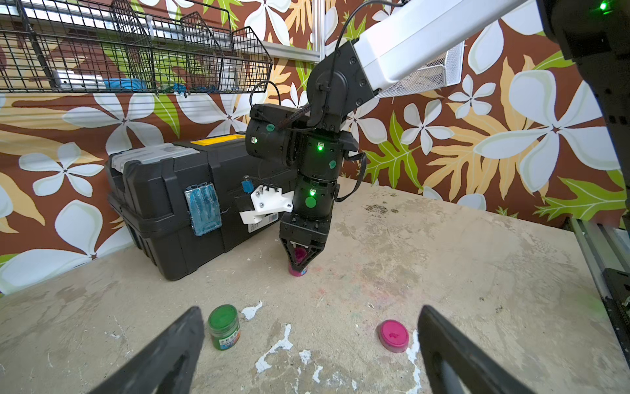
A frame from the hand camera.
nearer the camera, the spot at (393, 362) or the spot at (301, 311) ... The spot at (393, 362).
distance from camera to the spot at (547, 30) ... 0.23 metres.
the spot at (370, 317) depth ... 0.30 metres.
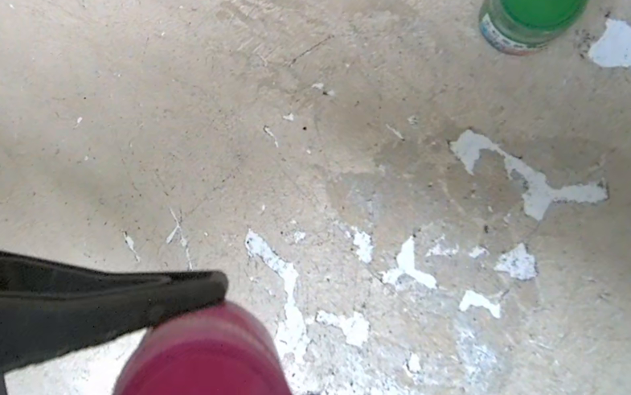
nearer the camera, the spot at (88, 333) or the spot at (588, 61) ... The spot at (88, 333).
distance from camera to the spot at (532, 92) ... 0.27 metres.
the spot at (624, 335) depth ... 0.26 metres.
